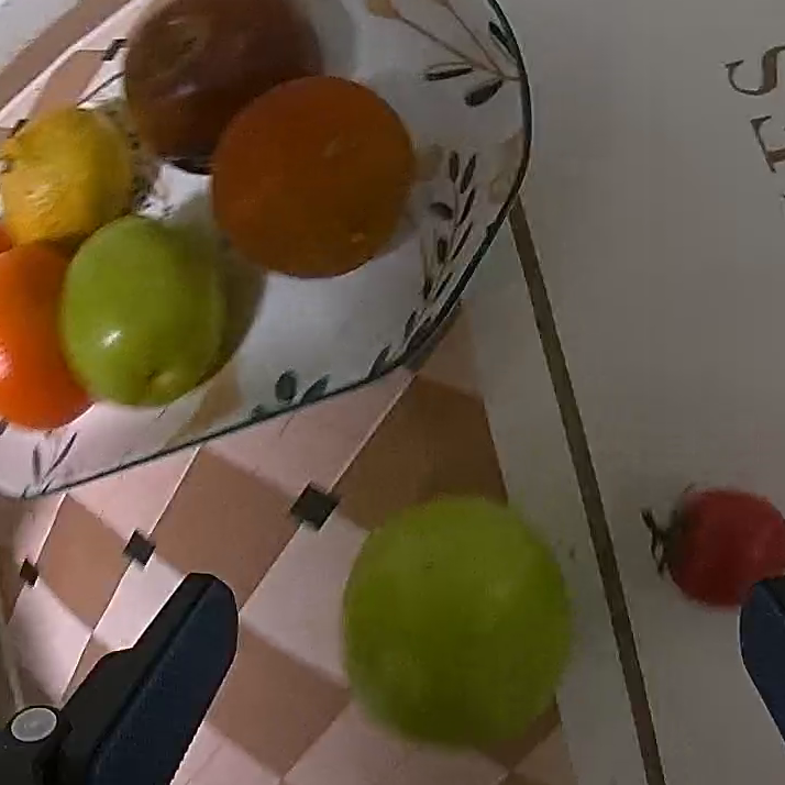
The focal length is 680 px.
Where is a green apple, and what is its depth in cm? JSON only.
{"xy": [454, 617], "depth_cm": 13.7}
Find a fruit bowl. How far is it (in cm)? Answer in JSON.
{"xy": [457, 263], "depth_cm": 17.0}
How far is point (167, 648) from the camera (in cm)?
8.5
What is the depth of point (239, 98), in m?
0.173
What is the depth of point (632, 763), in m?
0.167
